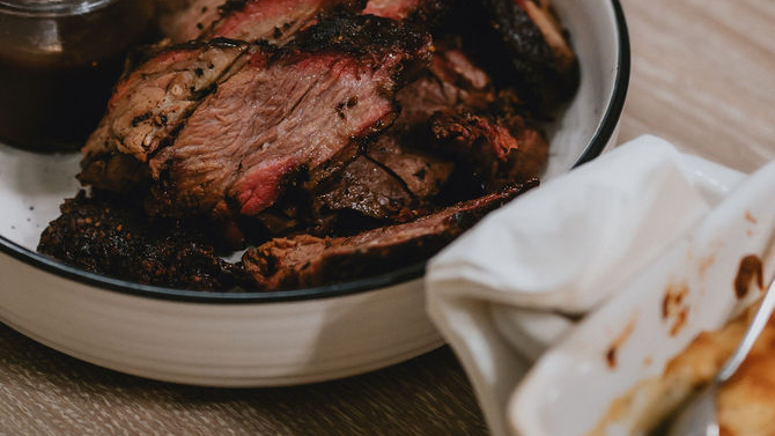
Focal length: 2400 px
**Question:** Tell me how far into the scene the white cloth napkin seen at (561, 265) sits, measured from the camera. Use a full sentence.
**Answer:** The camera depth at the white cloth napkin seen at (561, 265) is 23.4 inches.

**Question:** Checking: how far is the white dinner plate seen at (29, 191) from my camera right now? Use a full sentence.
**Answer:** The depth of the white dinner plate seen at (29, 191) is 28.4 inches.

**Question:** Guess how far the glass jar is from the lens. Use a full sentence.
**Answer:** The glass jar has a depth from the camera of 27.5 inches.

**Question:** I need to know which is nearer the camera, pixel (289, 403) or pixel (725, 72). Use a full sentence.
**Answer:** When pixel (289, 403) and pixel (725, 72) are compared by distance to the camera, the closer is pixel (289, 403).

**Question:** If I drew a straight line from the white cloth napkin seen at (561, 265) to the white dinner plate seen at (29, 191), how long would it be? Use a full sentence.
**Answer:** The white dinner plate seen at (29, 191) lies at a distance from the white cloth napkin seen at (561, 265) of about 7.6 inches.

